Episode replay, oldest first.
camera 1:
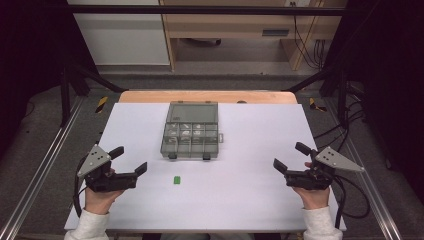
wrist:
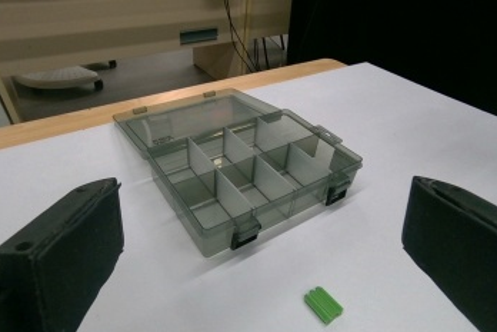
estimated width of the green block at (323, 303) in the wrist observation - 1.9 cm
